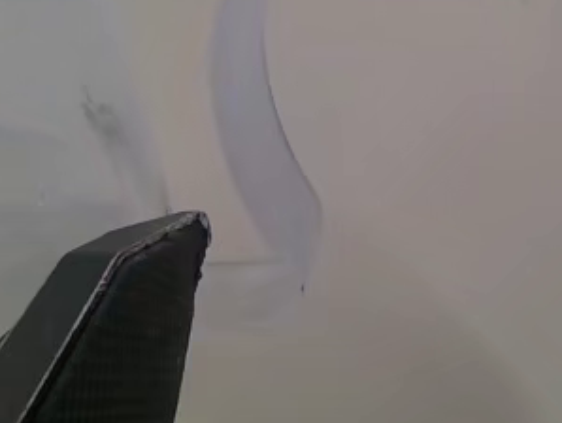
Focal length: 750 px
Operator: I'd like the distance from the camera to the spot at (78, 344). (Unit: mm)
Robot: 66
Operator: I'd like the distance from the camera to the spot at (149, 223). (Unit: mm)
Robot: 94
Operator: I'd like the distance from the camera to the spot at (59, 295). (Unit: mm)
Robot: 73
Operator: I'd like the distance from the camera to the spot at (187, 333). (Unit: mm)
Robot: 91
Operator: I'd like the distance from the camera to the spot at (125, 352). (Unit: mm)
Robot: 74
Operator: I'd like the distance from the camera to the spot at (119, 236). (Unit: mm)
Robot: 87
